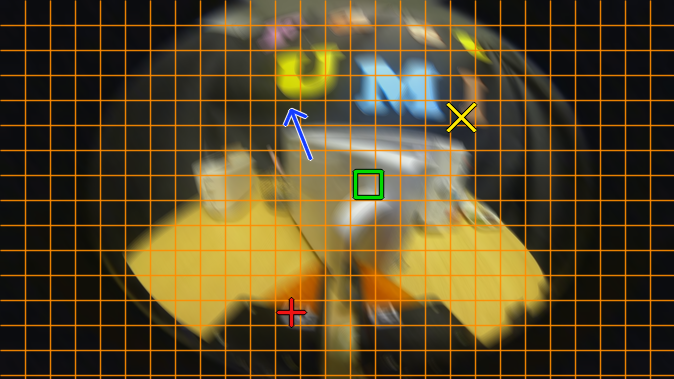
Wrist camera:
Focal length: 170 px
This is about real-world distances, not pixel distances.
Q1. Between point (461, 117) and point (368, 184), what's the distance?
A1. around 73.1 centimetres

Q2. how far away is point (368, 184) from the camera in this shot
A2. around 13.3 centimetres

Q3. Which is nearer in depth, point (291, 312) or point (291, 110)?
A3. point (291, 312)

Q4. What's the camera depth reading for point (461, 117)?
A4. around 52.6 centimetres

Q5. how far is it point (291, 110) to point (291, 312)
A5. around 80.0 centimetres

